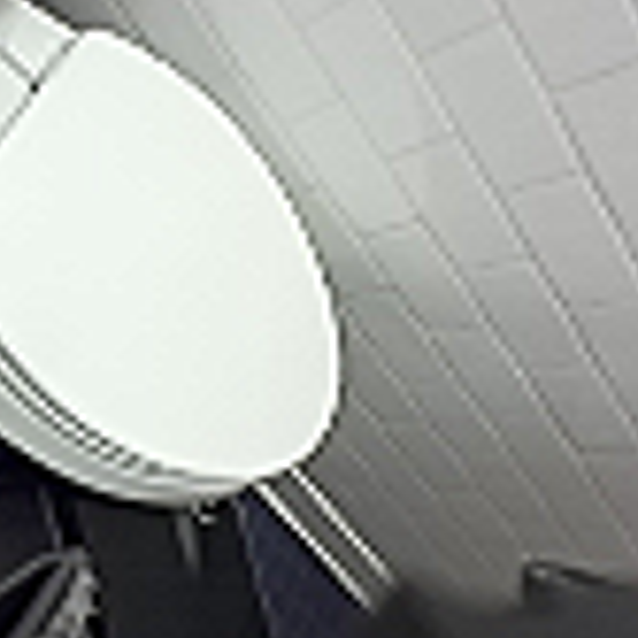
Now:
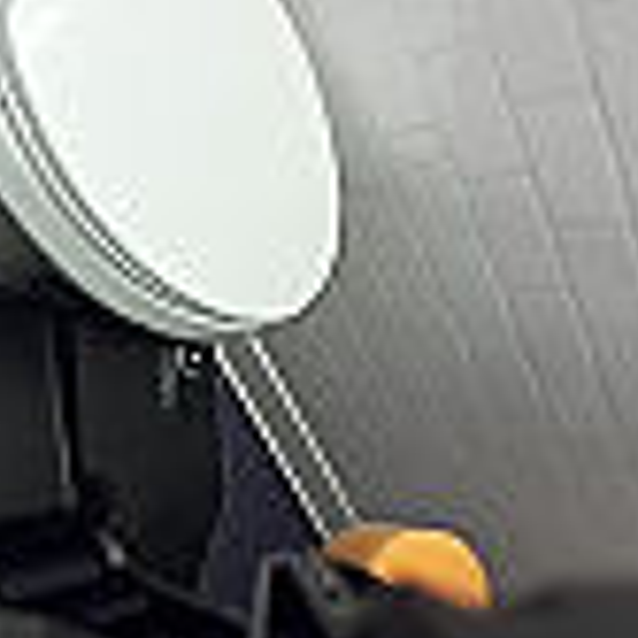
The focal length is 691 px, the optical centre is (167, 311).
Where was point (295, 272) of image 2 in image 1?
[302, 413]
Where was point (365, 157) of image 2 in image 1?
[350, 257]
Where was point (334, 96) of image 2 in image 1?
[306, 203]
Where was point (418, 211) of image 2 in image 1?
[417, 303]
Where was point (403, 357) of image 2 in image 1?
[427, 440]
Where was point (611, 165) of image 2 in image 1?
[617, 242]
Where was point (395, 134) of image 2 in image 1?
[378, 233]
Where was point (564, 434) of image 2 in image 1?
[617, 499]
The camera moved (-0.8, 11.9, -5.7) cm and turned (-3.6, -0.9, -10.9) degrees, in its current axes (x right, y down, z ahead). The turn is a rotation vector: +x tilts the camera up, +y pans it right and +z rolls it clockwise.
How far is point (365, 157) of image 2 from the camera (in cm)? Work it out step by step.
In image 1: (350, 257)
Lens distortion: small
Without the rotation = (350, 257) rotated by (3.6, 0.9, 10.9) degrees = (374, 250)
Parallax in y = 250 − 157 = 93 px
Pixels from centre = 250 − 311 = -61 px
Depth = (focal length × move down − pixels from centre × move ahead) / parallax = (691 × 11.9 − (-61) × (-5.7)) / 93 = (8222.9 − 347.7) / 93 = 7875.2 / 93 = 84.7 cm
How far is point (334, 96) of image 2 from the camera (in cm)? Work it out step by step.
In image 1: (306, 203)
Lens distortion: small
Without the rotation = (306, 203) rotated by (3.6, 0.9, 10.9) degrees = (341, 188)
Parallax in y = 188 − 96 = 92 px
Pixels from centre = 188 − 311 = -123 px
Depth = (focal length × move down − pixels from centre × move ahead) / parallax = (691 × 11.9 − (-123) × (-5.7)) / 92 = (8222.9 − 701.1) / 92 = 7521.8 / 92 = 81.8 cm
